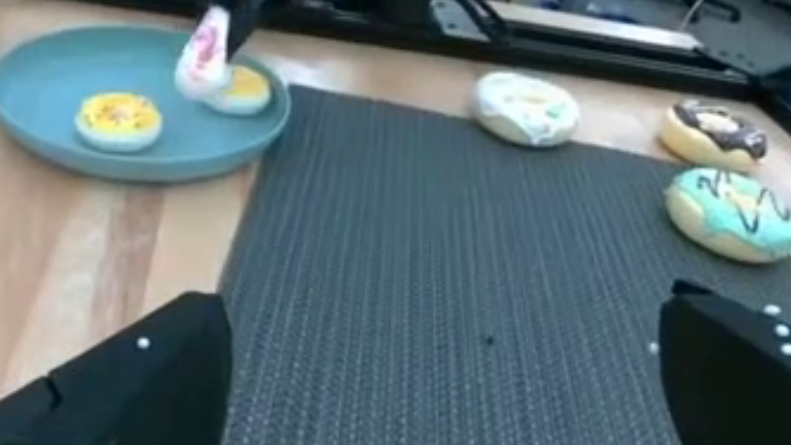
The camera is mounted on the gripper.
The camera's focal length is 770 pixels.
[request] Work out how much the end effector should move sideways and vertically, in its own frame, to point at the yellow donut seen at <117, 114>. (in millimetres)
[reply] Left by 160 mm and down by 66 mm.
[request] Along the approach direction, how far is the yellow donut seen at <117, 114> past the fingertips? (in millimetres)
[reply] 339 mm.
